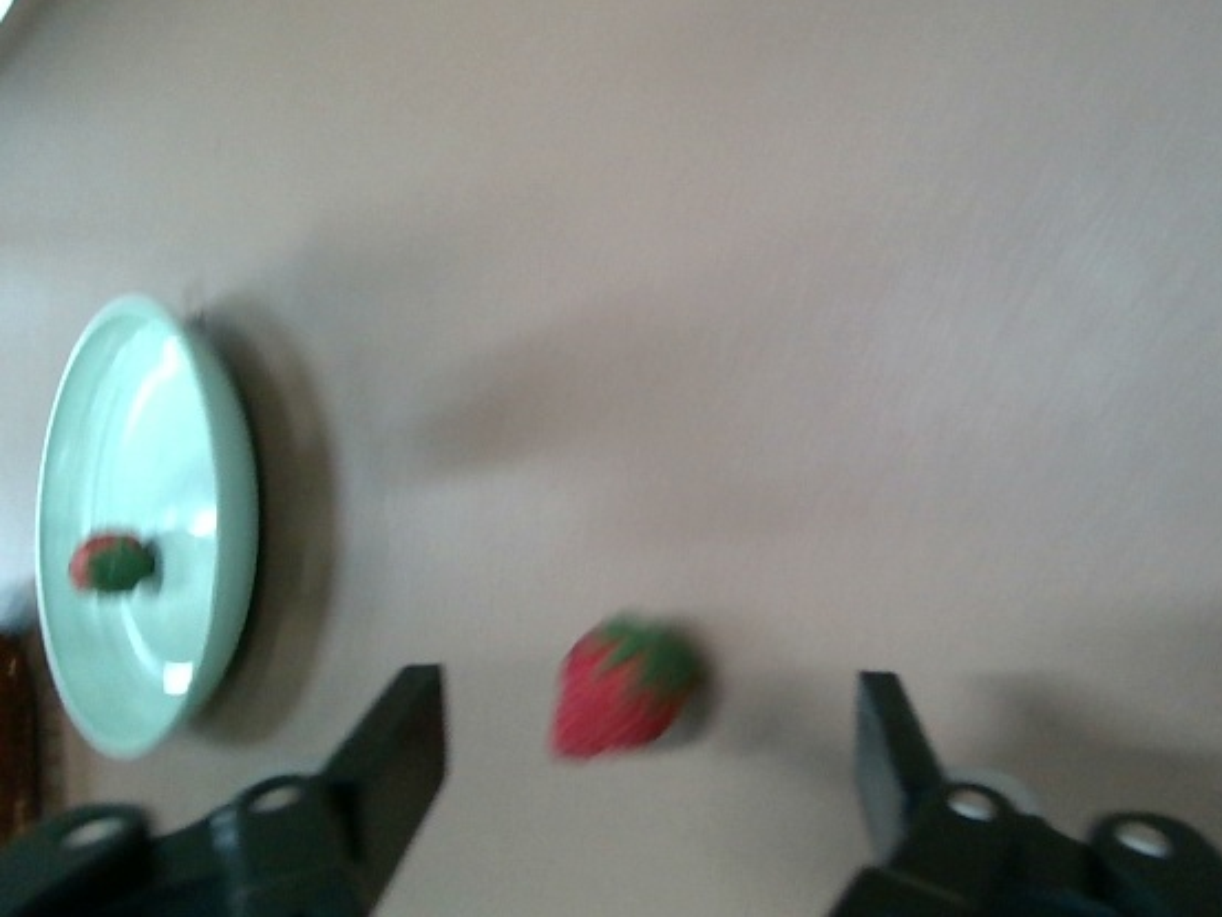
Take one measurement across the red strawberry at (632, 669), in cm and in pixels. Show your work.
True span: about 3.3 cm
Opposite edges: (621, 749), (640, 621)
Apparent span = sqrt((640 - 621)^2 + (749 - 621)^2) = 129 px
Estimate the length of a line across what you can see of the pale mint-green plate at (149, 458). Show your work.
True span: about 19.5 cm
Opposite edges: (148, 299), (148, 750)
Apparent span = 750 - 299 = 451 px
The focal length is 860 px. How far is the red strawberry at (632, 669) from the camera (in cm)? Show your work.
Distance from the camera = focal length * true span / apparent span = 860 * 3.3 / 129 = 22.0 cm
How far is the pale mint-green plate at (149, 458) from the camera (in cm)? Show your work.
Distance from the camera = focal length * true span / apparent span = 860 * 19.5 / 451 = 37.2 cm
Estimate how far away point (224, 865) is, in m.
0.100
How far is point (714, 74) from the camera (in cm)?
23.1
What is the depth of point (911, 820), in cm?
11.0
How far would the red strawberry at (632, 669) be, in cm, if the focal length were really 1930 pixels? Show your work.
Distance from the camera = focal length * true span / apparent span = 1930 * 3.3 / 129 = 49.4 cm
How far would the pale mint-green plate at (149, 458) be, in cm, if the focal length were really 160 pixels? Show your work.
Distance from the camera = focal length * true span / apparent span = 160 * 19.5 / 451 = 6.9 cm
